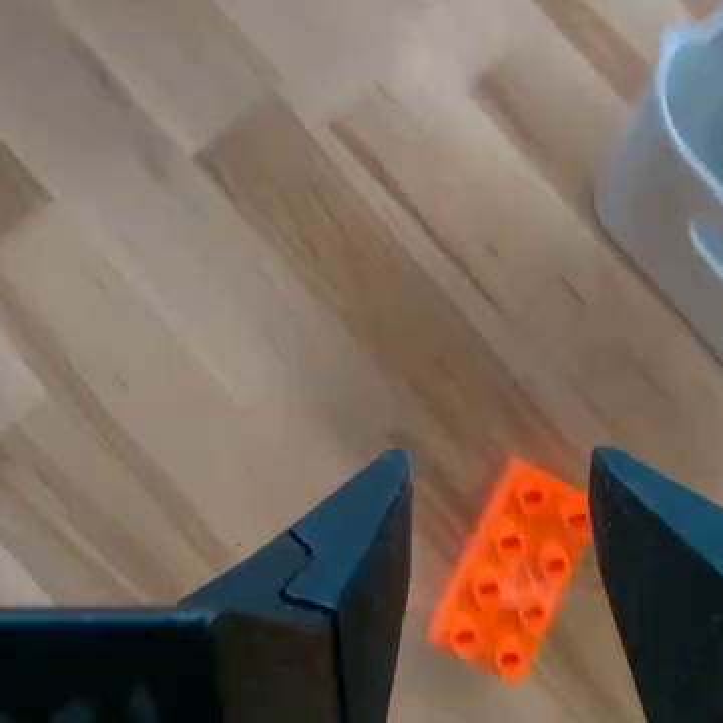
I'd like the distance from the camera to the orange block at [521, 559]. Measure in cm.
~20.7 cm.
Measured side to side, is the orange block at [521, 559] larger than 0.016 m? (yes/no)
Yes.
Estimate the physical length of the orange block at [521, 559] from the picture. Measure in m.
~0.063 m.
